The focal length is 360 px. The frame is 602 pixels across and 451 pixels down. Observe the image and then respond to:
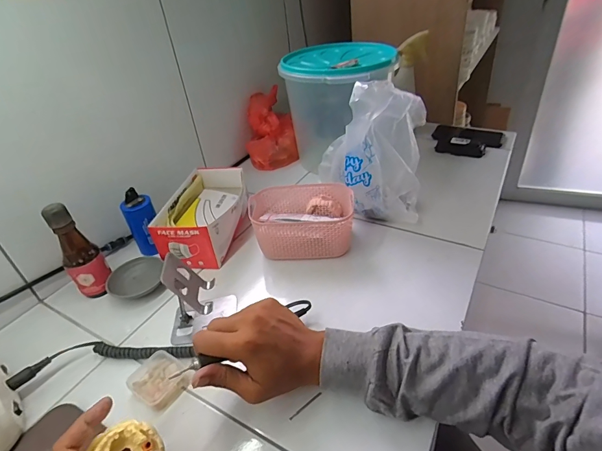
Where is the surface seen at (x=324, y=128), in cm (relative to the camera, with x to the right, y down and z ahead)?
(5.3, -21.5, 80.1)

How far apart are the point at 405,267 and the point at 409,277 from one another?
0.02 metres

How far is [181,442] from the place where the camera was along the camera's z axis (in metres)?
0.40

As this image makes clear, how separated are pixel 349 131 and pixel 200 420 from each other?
1.430 feet

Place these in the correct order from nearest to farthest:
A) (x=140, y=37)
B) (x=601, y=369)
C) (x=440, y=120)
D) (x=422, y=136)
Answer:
1. (x=601, y=369)
2. (x=140, y=37)
3. (x=422, y=136)
4. (x=440, y=120)

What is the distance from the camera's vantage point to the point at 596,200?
1.65 metres

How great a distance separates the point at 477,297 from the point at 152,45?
1.87 metres

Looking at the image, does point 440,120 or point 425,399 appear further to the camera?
point 440,120

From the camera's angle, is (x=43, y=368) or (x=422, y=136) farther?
(x=422, y=136)

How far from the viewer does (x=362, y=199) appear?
63.6 centimetres

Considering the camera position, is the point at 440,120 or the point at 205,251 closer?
the point at 205,251

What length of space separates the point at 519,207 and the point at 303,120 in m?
1.47

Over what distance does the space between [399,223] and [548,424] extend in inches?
14.65

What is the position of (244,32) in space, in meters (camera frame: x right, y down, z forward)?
(-0.137, -0.468, 0.872)

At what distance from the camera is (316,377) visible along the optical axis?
393mm

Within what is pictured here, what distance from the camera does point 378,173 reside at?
596mm

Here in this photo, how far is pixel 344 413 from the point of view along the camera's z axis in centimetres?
40.7

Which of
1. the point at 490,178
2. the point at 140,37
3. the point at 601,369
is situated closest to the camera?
the point at 601,369

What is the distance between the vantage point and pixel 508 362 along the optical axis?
0.35 meters

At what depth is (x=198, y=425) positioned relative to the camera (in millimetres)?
411

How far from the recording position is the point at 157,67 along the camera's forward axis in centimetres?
70.0

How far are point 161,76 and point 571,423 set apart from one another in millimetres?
791

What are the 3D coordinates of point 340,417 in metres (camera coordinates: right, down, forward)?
(0.043, 0.212, 0.404)
